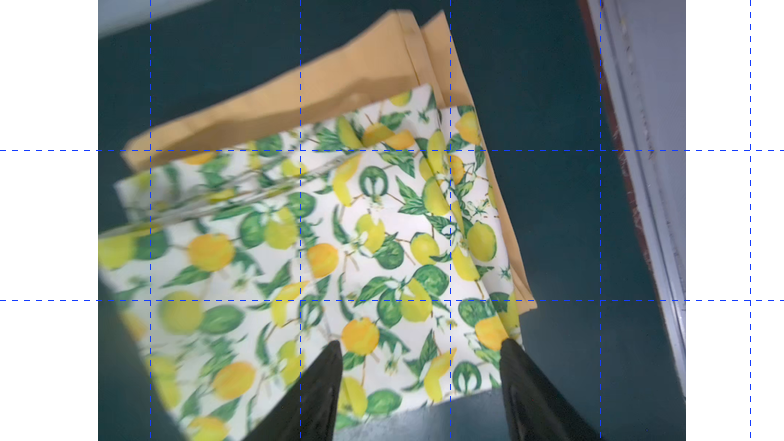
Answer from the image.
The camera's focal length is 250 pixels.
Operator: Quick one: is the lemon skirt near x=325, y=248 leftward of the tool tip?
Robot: Yep.
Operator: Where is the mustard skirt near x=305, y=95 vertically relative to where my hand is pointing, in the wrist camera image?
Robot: 7.9 centimeters up.
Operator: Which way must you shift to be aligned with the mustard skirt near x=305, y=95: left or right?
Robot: Left.
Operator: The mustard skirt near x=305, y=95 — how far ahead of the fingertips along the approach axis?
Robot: About 12.9 centimeters.
